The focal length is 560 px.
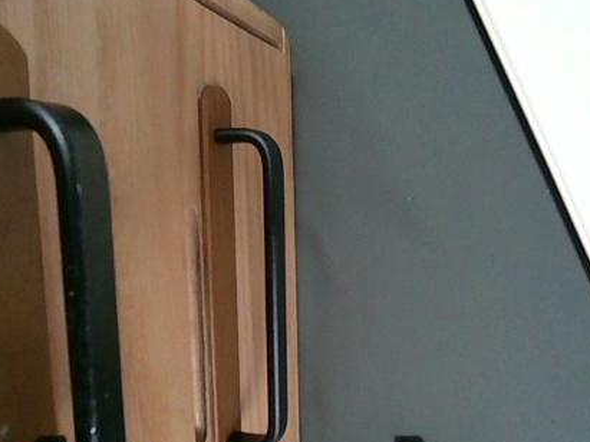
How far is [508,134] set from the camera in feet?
1.192

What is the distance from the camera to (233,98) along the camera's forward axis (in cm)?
29.5

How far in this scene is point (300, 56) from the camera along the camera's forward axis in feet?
1.314

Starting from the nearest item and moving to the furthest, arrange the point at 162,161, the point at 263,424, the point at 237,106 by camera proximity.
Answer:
the point at 162,161 < the point at 237,106 < the point at 263,424

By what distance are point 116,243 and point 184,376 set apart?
8.0 centimetres

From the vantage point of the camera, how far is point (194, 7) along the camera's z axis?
25.3 centimetres

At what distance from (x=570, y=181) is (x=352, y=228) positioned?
141 millimetres

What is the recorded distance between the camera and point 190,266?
0.815ft

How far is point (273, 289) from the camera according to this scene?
283 millimetres

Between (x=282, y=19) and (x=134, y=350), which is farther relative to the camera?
(x=282, y=19)

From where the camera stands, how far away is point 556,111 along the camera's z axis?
354 mm

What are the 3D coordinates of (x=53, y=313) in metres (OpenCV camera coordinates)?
(-0.070, 0.027, 0.154)

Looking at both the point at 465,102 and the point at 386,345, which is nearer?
the point at 465,102

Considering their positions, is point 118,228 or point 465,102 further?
point 465,102

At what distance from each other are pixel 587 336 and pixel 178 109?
0.292 metres

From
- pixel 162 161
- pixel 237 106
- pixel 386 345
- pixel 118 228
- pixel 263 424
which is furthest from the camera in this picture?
pixel 386 345

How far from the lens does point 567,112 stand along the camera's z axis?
35.2 cm

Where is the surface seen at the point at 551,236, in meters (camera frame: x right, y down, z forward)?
(0.162, 0.010, 0.360)

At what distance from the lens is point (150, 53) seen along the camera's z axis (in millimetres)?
215

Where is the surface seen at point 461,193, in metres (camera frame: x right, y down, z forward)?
(0.110, -0.018, 0.376)

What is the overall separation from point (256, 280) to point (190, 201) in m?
0.093

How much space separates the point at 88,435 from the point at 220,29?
0.700ft

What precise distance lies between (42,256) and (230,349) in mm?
150
